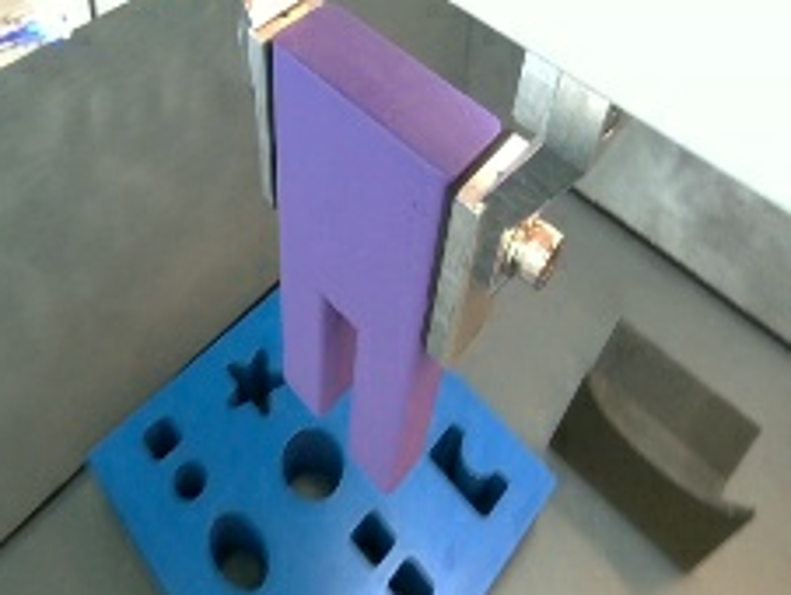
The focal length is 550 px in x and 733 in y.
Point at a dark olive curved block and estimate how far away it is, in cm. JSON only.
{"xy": [663, 425], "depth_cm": 45.9}
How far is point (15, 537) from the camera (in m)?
0.390
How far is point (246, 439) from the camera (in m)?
0.379
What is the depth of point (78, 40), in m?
0.388
